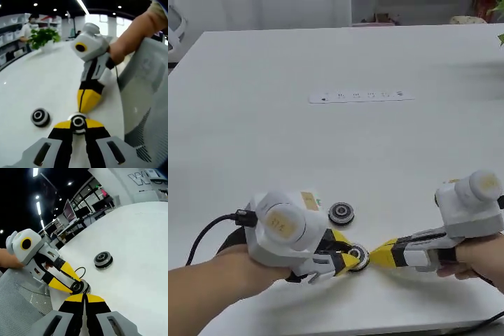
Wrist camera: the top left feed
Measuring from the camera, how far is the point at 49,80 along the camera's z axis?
0.830ft

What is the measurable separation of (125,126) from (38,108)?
3.719ft

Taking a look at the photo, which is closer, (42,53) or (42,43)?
(42,43)

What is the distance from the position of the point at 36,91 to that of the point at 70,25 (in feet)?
15.927

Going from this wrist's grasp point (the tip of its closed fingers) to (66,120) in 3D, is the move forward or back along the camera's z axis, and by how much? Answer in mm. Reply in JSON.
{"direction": "forward", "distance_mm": 25}

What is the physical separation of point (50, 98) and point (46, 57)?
0.444 metres

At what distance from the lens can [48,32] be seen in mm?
524

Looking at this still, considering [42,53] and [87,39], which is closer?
[87,39]

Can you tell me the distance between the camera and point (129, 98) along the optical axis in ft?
4.024

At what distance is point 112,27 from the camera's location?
3432 millimetres

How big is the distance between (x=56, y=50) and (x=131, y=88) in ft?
5.290

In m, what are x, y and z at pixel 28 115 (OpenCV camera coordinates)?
(-0.137, 0.080, 0.136)

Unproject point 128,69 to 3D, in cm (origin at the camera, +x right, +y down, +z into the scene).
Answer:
(15.1, -4.9, 21.6)

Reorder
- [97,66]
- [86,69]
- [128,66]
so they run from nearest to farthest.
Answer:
1. [97,66]
2. [86,69]
3. [128,66]

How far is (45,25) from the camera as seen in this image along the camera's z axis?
7.154 feet

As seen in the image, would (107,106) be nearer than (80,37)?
No

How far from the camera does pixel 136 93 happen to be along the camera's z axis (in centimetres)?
131.6

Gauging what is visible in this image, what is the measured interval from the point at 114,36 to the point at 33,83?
5117 millimetres

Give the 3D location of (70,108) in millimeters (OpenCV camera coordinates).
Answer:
(-30, 58, 163)

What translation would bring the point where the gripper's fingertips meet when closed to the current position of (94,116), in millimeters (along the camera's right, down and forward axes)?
(30, 7, 34)

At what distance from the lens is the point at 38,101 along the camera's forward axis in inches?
6.86

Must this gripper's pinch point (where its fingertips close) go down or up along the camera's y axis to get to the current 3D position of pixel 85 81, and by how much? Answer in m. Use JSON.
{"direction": "up", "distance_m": 0.068}

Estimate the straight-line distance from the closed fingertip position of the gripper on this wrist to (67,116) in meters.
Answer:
0.043

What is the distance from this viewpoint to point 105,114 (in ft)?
0.495

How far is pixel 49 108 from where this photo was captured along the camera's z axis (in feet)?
0.522

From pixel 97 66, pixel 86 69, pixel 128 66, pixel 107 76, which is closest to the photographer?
pixel 97 66

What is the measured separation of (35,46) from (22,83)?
1.815 ft
